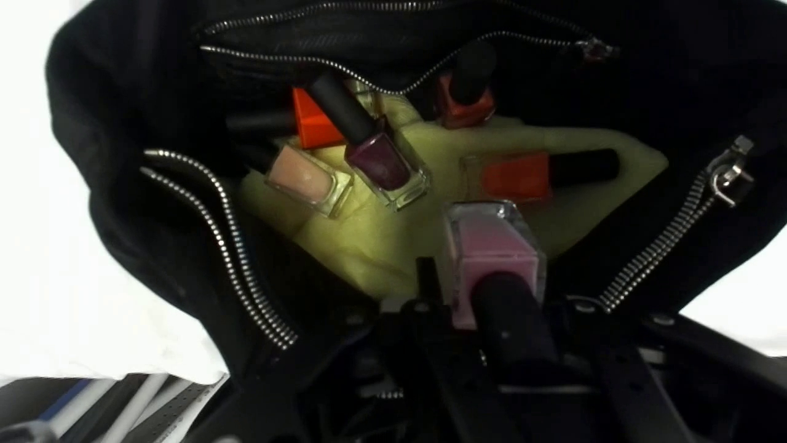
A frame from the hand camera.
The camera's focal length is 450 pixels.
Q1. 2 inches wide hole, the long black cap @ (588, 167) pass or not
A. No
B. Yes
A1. B.

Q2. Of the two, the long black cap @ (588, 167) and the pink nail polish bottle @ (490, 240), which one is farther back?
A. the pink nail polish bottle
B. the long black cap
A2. B.

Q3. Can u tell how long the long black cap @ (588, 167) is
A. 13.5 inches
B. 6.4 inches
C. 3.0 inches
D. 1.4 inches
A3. D.

